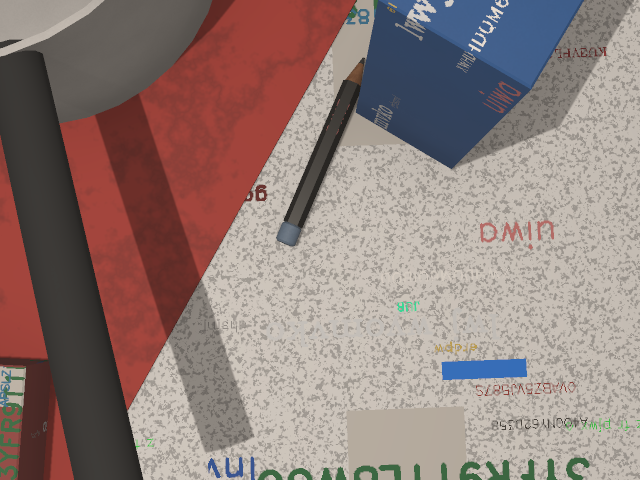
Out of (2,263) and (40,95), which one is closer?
(40,95)

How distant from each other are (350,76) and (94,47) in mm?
134

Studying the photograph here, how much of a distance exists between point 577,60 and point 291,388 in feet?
0.733

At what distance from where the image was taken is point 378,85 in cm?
35.5

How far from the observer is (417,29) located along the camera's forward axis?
271 mm

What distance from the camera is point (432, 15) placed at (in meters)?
0.265

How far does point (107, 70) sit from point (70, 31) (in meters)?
0.057

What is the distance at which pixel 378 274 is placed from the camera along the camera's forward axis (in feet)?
1.371

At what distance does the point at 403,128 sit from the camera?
0.399 metres

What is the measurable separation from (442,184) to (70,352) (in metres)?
0.216

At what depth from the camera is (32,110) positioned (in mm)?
302

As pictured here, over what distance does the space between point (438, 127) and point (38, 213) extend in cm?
17.3

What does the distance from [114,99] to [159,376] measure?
0.140 metres

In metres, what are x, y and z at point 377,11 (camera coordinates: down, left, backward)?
(-0.076, -0.019, -0.276)

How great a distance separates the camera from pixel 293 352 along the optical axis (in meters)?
0.415

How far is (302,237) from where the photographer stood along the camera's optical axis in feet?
1.375

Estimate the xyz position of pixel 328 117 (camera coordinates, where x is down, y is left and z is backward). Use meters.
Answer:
(-0.062, -0.004, -0.418)

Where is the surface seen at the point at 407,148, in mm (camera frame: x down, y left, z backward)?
(-47, -45, -423)

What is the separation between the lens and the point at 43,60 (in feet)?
1.040

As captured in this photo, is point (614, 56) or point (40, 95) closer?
point (40, 95)

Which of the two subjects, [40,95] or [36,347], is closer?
[40,95]
